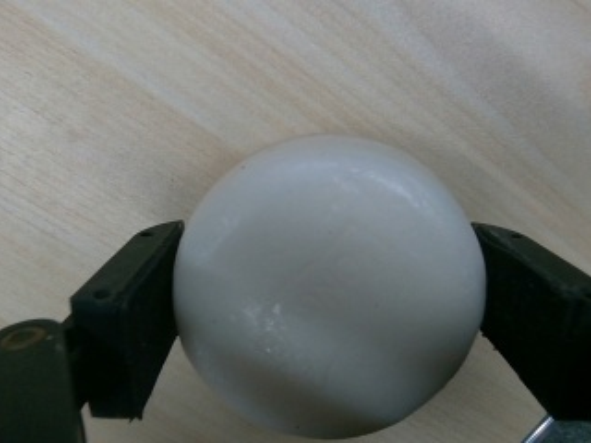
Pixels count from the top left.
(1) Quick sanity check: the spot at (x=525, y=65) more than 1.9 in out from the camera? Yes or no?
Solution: yes
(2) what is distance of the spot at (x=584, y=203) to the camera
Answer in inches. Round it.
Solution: 4 in
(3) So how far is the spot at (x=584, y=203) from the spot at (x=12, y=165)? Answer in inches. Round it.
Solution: 6 in
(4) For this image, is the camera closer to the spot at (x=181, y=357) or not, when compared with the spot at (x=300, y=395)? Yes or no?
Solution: no
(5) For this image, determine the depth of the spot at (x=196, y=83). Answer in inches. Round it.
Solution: 4 in
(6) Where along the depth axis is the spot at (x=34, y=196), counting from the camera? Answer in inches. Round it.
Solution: 4 in
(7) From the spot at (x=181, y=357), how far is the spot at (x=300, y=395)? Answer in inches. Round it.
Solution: 2 in
